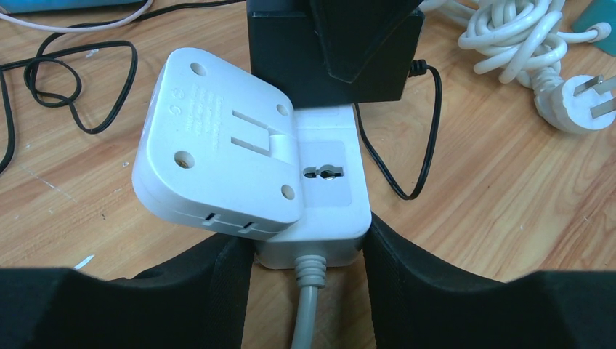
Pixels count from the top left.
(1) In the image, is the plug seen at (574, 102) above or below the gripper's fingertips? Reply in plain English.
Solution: The plug seen at (574, 102) appears above the gripper's fingertips in the image.
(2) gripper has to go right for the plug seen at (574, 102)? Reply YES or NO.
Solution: YES.
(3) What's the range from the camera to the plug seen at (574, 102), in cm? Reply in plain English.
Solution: In camera coordinates, the plug seen at (574, 102) has a depth of 18.2 cm.
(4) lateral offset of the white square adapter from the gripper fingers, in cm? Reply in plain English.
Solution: Relative to the jaws, the side-to-side position of the white square adapter is 2.0 cm left.
